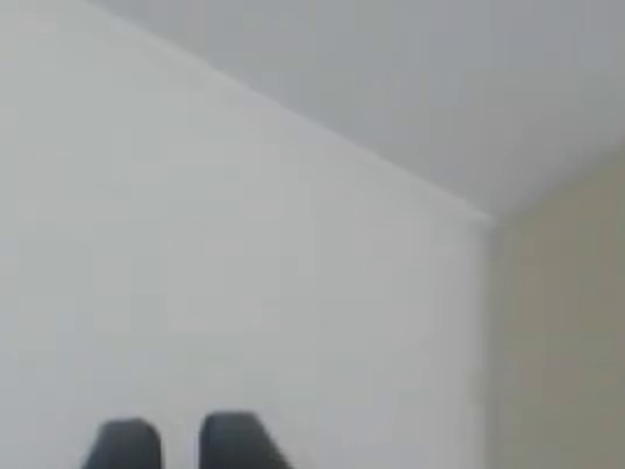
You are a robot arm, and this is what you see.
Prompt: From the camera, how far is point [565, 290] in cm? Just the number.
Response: 69.7

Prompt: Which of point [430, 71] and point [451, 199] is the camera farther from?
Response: point [451, 199]

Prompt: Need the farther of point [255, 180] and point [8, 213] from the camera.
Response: point [255, 180]

